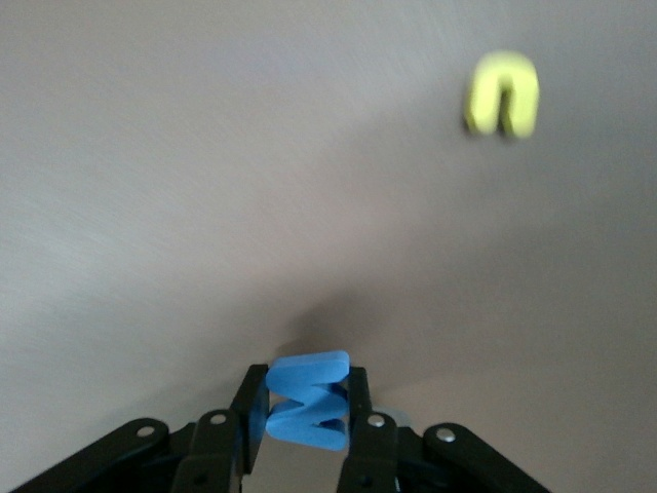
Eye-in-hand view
1. Nearer to camera: the small chunky blue letter at x=307, y=402, or pixel x=31, y=441? Tell me briefly.
The small chunky blue letter at x=307, y=402, I think.
2. What's the z-distance of pixel x=196, y=139 from the camera? Tell me briefly.
Maybe 151mm.
3. How far does pixel x=282, y=186 lie from the point of view of this shot? Tell me briefly.
Depth: 155mm.
4. what depth is pixel x=338, y=21 at
Tell me briefly.
It's roughly 146mm from the lens.
5. Distance of pixel x=196, y=139 relative to the small chunky blue letter at x=307, y=402? Tell me briefly.
roughly 106mm
6. So how far away from us is pixel x=326, y=84 in this picture? Tell me briefly.
Estimated at 150mm.
